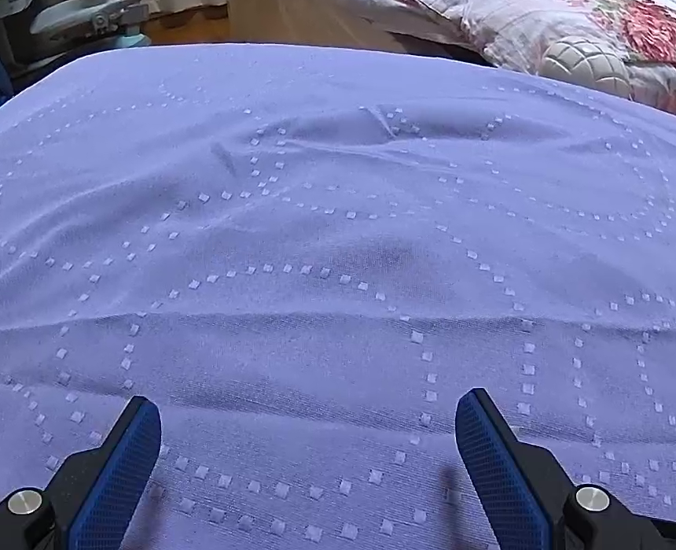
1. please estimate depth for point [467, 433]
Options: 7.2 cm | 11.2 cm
11.2 cm
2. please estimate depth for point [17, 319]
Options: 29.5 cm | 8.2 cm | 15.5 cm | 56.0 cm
15.5 cm
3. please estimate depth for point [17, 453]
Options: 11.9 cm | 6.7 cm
11.9 cm
